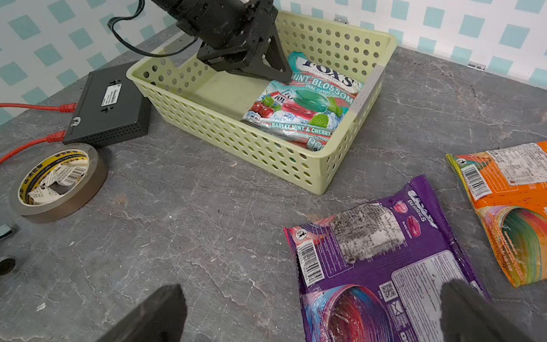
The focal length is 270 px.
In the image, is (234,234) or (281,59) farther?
(281,59)

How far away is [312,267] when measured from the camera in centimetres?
25.1

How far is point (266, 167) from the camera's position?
340 mm

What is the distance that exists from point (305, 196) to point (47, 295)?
0.902 feet

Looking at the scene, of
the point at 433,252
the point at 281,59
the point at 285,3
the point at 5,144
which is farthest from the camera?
the point at 285,3

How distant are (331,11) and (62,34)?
517 mm

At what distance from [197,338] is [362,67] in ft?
1.187

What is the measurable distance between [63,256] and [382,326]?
33.7 centimetres

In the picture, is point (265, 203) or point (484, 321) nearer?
point (484, 321)

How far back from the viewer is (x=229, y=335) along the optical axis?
0.261m

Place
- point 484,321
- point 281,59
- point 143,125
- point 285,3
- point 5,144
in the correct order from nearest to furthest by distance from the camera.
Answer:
point 484,321
point 281,59
point 143,125
point 5,144
point 285,3

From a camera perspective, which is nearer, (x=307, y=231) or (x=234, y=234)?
(x=307, y=231)

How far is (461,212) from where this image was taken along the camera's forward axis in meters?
0.274

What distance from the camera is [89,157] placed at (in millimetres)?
393

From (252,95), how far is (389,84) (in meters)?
0.216

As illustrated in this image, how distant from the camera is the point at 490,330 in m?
0.067

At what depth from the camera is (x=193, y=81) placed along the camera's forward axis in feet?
1.472

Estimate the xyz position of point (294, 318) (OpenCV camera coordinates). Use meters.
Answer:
(0.021, 0.123, 0.257)

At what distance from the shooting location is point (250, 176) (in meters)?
0.352

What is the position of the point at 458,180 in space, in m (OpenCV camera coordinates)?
(0.211, 0.010, 0.288)

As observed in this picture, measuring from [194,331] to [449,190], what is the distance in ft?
0.957

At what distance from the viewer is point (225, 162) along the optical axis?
37.3cm

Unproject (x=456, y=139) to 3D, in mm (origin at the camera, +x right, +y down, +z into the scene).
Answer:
(238, -38, 323)
